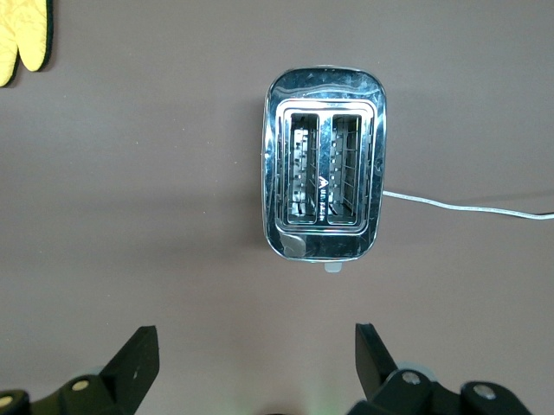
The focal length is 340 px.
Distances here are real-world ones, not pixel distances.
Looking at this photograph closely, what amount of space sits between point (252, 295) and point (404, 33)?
0.536 m

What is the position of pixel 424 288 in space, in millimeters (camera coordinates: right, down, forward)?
(276, 151, 632)

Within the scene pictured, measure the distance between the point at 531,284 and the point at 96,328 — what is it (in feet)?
2.785

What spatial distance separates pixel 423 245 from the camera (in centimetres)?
61.7

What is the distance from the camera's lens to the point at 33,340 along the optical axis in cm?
67.8

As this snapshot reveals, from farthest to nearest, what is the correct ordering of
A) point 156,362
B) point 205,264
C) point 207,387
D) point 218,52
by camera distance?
1. point 207,387
2. point 205,264
3. point 218,52
4. point 156,362

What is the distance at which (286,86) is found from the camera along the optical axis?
40.3 centimetres

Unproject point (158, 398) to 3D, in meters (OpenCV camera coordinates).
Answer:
(-0.250, 0.395, 0.692)

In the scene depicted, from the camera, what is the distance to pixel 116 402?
0.111 meters

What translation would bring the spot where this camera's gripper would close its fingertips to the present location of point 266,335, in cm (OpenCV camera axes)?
(-1.4, 19.1, 49.6)

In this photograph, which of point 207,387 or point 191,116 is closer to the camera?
point 191,116

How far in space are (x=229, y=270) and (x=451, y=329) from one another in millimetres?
445

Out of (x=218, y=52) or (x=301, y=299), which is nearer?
(x=218, y=52)

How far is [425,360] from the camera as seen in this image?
65.9 centimetres

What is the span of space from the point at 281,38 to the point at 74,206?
1.576 feet

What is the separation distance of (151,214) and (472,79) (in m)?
0.612

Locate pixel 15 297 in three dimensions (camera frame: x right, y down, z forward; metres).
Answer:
(-0.525, 0.177, 0.660)

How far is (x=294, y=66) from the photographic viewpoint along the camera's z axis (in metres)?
0.567

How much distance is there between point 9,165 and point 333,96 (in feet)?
1.967

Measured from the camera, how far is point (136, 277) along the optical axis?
2.109 ft

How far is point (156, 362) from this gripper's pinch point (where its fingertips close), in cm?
4.9

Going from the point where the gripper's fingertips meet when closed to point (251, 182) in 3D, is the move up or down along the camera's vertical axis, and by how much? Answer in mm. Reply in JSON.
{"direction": "up", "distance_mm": 107}

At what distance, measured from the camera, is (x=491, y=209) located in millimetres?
600

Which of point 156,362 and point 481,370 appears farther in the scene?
point 481,370

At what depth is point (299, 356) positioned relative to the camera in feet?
2.185

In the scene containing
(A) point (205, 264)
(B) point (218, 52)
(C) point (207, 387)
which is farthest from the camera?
(C) point (207, 387)

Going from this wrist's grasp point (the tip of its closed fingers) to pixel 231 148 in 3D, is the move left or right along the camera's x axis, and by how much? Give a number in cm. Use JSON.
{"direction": "left", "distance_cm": 7.3}
